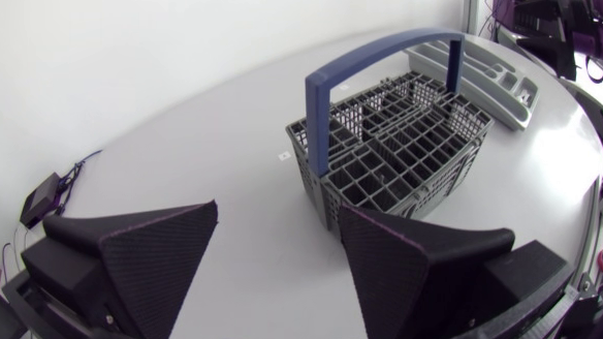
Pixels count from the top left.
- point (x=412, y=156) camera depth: 0.209 metres.
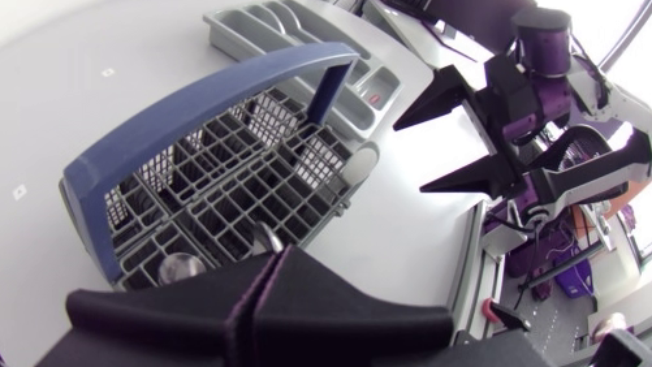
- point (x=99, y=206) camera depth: 0.082 metres.
